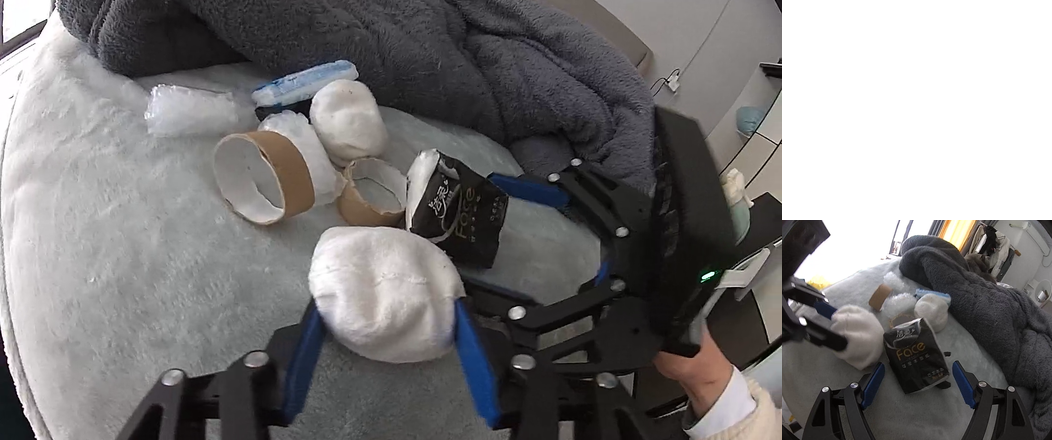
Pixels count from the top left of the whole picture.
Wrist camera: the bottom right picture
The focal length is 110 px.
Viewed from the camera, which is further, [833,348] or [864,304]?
[864,304]

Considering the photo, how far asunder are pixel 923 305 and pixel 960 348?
0.099m

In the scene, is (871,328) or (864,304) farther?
(864,304)

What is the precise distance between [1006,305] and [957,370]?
23.8 centimetres

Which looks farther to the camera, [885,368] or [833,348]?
[885,368]

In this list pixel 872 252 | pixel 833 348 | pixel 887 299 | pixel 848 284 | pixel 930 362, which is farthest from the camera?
pixel 872 252

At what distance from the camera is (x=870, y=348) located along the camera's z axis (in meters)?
0.100

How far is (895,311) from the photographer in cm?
16.4

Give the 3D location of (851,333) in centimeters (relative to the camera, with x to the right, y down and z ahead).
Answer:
(-6.2, 0.3, 9.0)

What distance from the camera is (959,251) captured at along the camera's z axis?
54.83 inches

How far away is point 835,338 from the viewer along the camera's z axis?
7.6 centimetres

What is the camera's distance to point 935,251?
0.774ft

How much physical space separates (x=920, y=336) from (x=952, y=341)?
10.1 cm

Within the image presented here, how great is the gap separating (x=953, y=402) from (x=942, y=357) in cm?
6.9

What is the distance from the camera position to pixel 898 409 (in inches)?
3.58

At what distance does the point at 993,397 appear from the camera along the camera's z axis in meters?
0.053

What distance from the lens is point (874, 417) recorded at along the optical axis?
3.01 inches

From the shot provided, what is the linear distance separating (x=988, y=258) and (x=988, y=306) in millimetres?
1842

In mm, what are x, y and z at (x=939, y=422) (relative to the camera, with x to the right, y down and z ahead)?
(26, 106, 90)

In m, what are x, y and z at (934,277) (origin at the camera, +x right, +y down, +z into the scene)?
(0.043, -0.130, 0.247)

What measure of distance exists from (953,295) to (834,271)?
4.528 ft

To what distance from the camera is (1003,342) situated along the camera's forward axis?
0.177 metres

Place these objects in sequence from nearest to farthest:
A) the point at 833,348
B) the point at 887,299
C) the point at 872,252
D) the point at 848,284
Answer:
the point at 833,348, the point at 887,299, the point at 848,284, the point at 872,252
